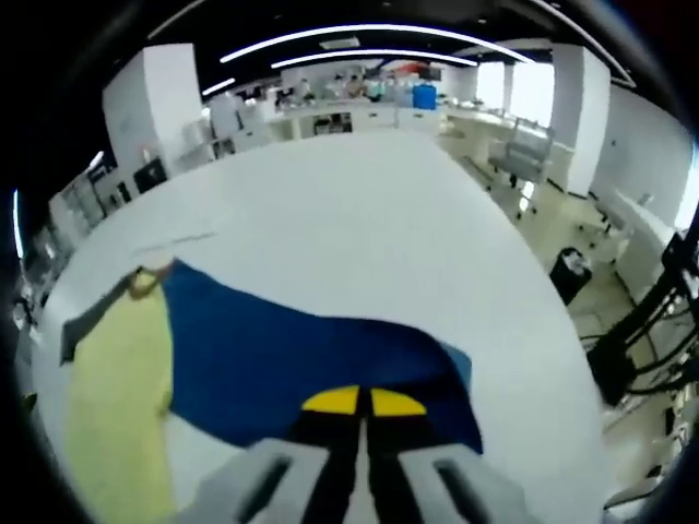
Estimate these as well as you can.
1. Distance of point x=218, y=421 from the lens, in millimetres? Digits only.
128
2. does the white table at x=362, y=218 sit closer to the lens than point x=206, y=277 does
nope
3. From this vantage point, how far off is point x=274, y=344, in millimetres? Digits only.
177
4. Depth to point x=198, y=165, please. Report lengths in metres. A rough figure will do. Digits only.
2.08
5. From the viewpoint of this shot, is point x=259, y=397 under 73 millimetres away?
nope
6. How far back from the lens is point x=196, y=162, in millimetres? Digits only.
2031
